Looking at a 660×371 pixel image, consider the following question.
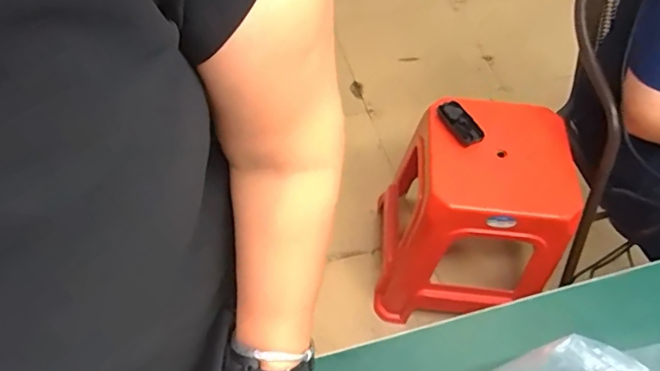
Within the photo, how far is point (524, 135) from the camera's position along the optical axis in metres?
1.06

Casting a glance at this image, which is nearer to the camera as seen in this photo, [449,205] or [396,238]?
[449,205]

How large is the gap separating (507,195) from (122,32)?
91.5 cm

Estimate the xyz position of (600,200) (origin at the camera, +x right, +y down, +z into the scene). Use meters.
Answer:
(0.583, 0.032, 1.099)

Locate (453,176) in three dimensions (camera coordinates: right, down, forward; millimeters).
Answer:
(241, -18, 997)

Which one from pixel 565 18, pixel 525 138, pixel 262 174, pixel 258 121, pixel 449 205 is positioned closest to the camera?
pixel 258 121

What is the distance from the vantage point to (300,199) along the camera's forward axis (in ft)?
1.08

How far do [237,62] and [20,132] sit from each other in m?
0.11

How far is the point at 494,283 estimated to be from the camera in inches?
53.36

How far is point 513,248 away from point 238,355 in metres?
1.27

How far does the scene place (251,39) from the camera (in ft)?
0.81

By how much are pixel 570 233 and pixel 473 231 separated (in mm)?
186

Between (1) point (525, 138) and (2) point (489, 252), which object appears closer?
(1) point (525, 138)

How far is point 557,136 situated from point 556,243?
0.23 m

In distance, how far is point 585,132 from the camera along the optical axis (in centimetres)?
112.4

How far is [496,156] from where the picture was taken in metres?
1.03

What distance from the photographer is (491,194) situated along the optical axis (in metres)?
0.99

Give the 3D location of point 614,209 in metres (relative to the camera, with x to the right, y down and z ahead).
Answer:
(0.591, 0.049, 1.059)

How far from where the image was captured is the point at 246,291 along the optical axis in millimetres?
369

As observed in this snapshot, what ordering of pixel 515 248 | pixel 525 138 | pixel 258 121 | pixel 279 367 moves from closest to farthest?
pixel 258 121
pixel 279 367
pixel 525 138
pixel 515 248

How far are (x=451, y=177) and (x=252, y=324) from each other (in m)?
0.70

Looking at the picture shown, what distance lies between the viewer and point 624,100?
933 mm
